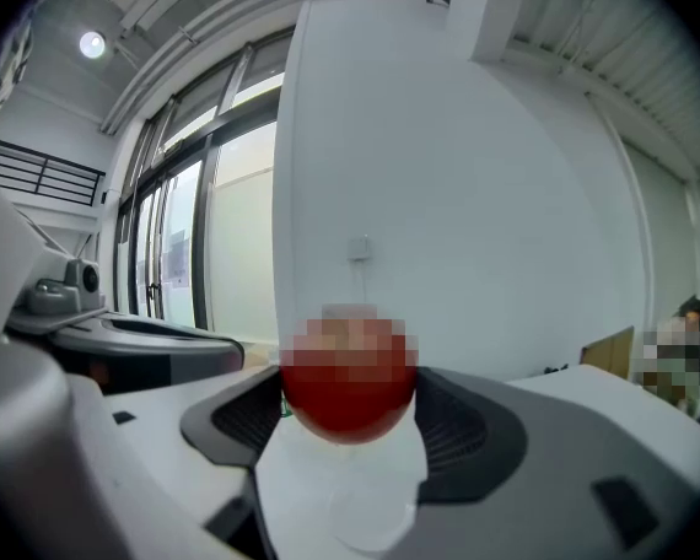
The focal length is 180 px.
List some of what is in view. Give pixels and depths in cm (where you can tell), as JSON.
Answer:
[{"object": "apple", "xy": [349, 394], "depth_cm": 7.0}, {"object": "small clear round plate", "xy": [377, 515]}]

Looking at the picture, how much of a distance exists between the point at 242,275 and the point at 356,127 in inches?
43.85

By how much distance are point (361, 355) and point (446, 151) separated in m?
0.851

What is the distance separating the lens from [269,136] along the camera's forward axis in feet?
3.701

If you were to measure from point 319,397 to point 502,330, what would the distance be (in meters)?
0.793

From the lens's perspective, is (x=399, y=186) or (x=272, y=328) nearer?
(x=399, y=186)

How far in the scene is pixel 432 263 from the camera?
0.634 m

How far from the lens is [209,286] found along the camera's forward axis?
1.238m

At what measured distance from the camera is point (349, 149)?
68.0cm

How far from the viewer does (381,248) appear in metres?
0.670

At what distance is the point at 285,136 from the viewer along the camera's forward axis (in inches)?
28.67

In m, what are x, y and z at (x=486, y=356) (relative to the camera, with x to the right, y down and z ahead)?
(0.522, 0.296, 0.590)

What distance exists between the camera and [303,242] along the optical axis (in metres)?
0.726

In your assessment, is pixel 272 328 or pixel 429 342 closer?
pixel 429 342

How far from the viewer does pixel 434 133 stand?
2.005 ft

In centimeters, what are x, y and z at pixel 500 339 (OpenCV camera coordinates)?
(57.2, 23.0, 58.0)

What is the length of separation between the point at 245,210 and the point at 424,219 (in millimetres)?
1175
